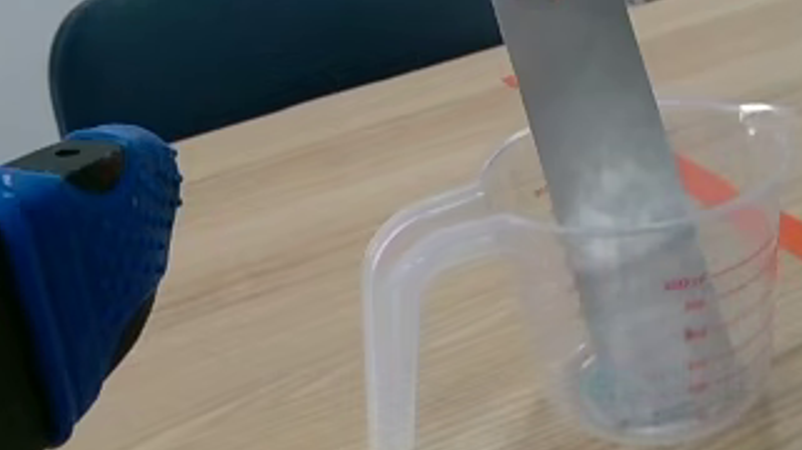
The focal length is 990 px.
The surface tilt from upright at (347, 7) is 27°.
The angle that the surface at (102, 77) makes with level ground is 66°.
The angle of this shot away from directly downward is 63°.
